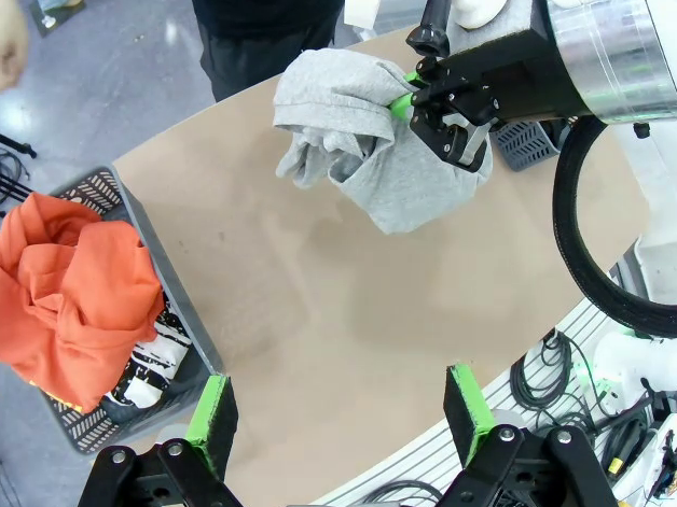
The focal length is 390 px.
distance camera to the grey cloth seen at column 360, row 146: 29.9 centimetres.
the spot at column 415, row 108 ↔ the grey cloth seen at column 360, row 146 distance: 5.7 centimetres.
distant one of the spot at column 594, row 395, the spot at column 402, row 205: The spot at column 594, row 395.
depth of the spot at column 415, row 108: 26.1 centimetres.
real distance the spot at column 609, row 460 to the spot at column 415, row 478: 57.7 centimetres.
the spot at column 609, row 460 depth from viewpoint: 74.5 centimetres.
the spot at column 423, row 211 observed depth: 37.2 centimetres.
